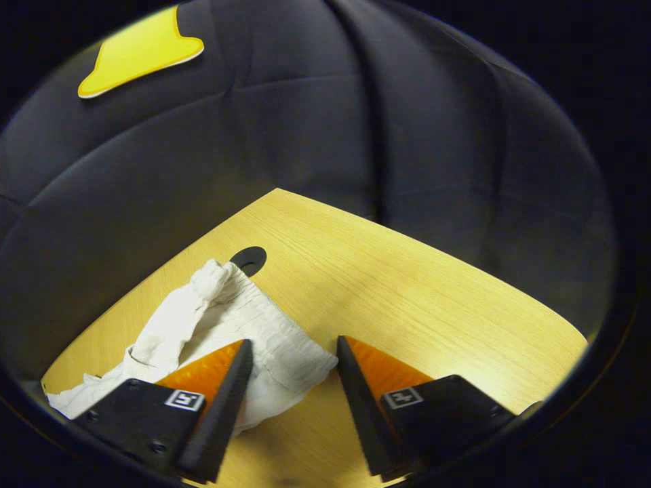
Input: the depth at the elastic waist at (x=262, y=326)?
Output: roughly 14 centimetres
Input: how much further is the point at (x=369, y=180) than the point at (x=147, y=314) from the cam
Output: roughly 23 centimetres
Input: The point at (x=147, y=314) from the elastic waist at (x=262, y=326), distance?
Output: roughly 20 centimetres
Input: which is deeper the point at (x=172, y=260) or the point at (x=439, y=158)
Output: the point at (x=439, y=158)
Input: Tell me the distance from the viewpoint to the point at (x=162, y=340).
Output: roughly 12 centimetres
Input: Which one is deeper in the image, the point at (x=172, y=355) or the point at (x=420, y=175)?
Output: the point at (x=420, y=175)
